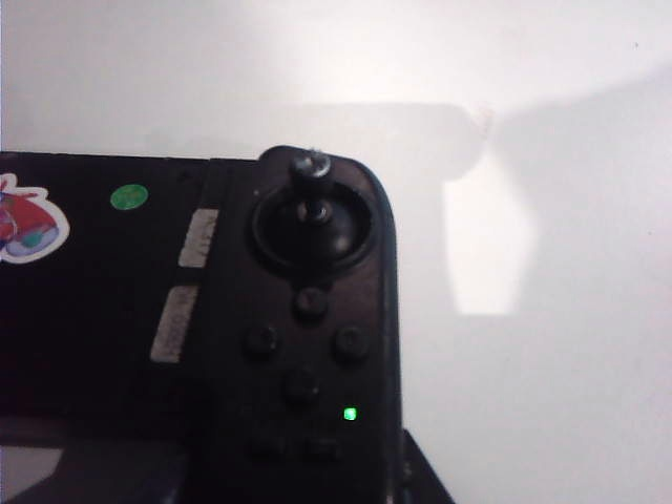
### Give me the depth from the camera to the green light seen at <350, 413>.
8.5 centimetres

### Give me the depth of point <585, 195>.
16.7 centimetres

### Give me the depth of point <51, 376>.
10.3 centimetres

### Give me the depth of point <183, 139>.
17.9 centimetres

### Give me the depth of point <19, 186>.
13.5 centimetres

